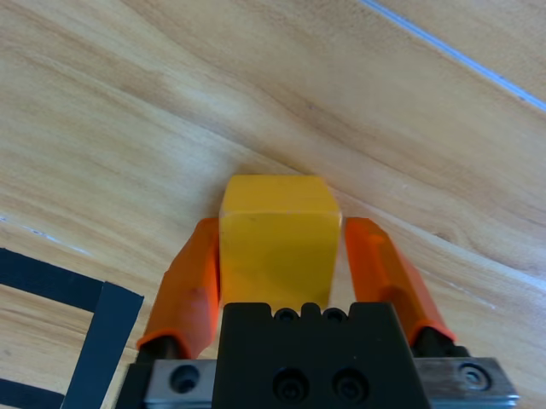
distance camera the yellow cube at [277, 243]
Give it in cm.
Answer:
11.2
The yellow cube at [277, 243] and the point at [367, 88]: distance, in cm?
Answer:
7.0
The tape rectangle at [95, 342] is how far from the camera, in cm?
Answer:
17.1
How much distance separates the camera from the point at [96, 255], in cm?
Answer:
15.2
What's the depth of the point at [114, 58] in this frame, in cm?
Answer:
12.2
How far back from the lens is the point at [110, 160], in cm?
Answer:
13.6
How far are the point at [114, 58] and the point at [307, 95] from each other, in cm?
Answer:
7.3
